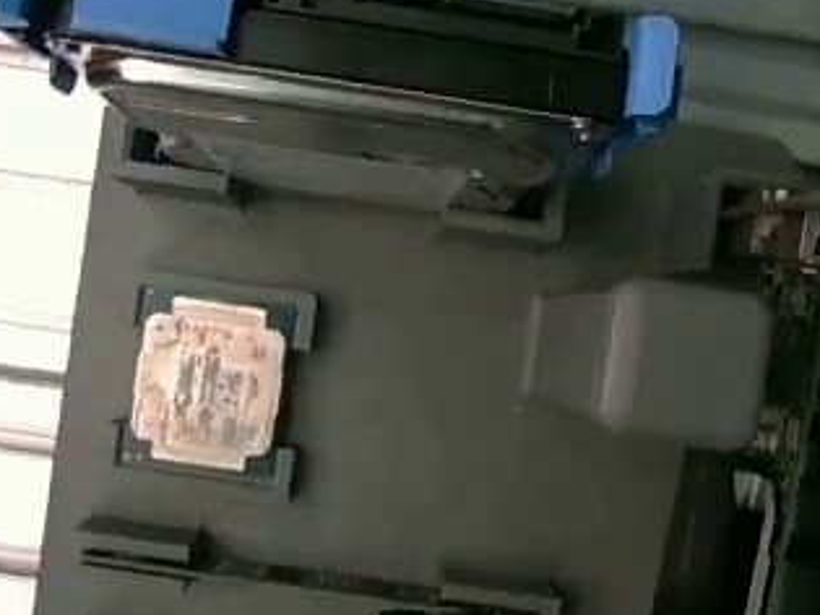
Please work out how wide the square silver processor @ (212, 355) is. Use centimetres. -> 4.4 cm
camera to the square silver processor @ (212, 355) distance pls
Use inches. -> 12.1 in
